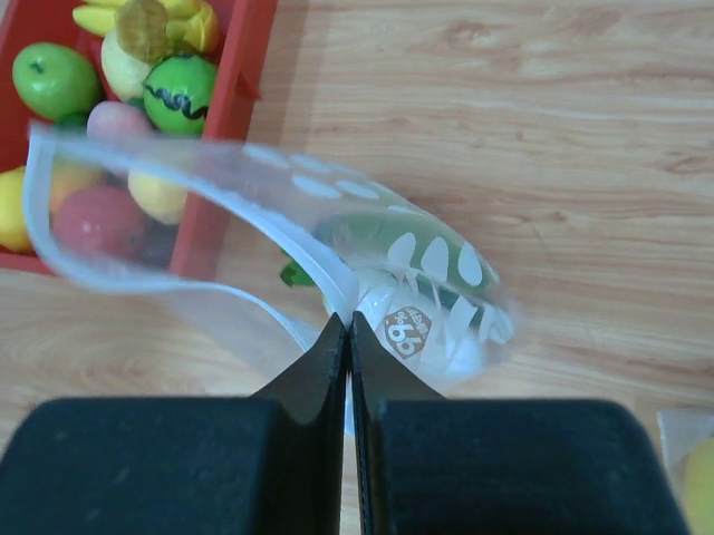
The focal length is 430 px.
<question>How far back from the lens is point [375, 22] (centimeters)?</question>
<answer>approx. 45.0 centimeters</answer>
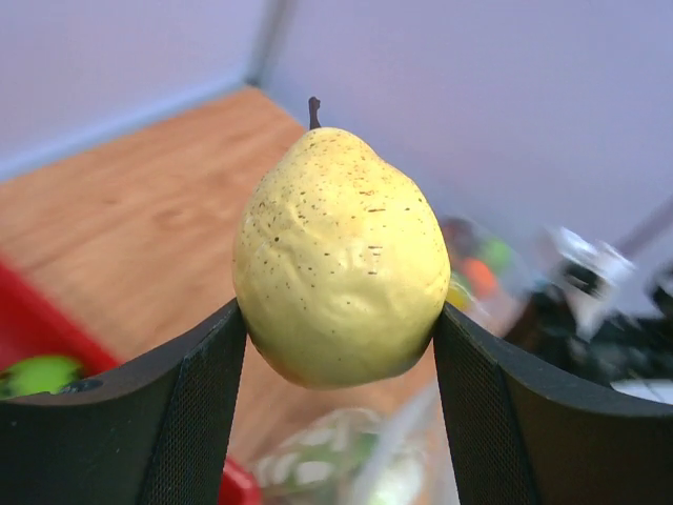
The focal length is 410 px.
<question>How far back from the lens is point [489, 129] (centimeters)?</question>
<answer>approx. 70.8 centimeters</answer>
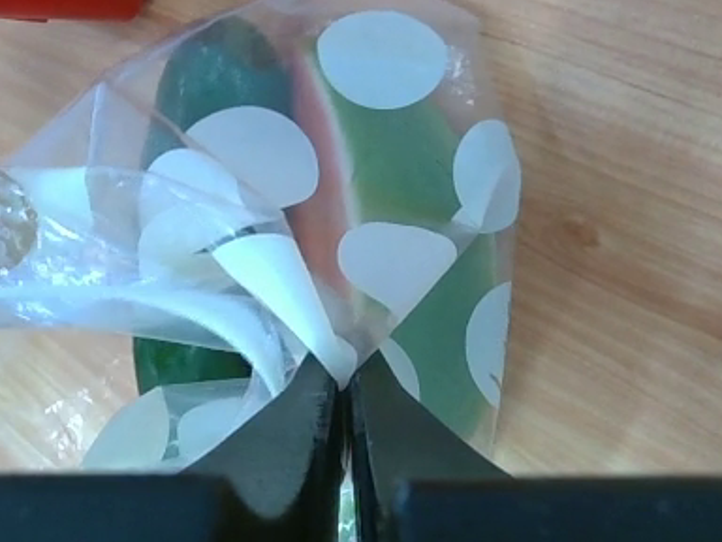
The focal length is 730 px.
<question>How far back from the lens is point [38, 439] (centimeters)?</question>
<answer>approx. 33.2 centimeters</answer>
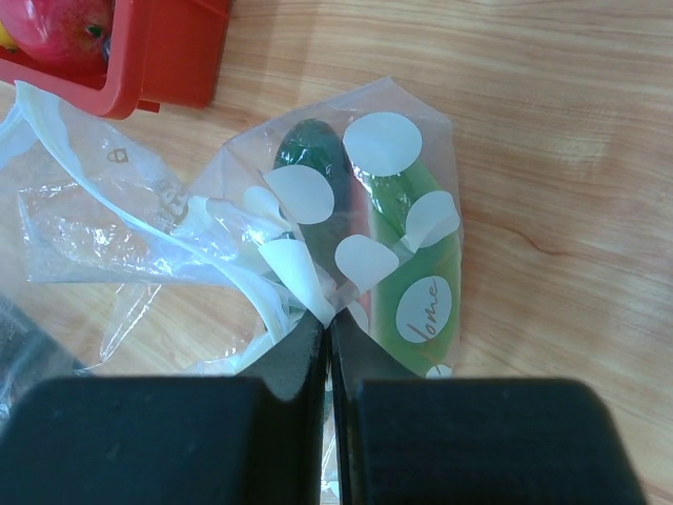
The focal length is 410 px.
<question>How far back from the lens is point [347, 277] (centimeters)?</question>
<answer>approx. 13.0 centimeters</answer>
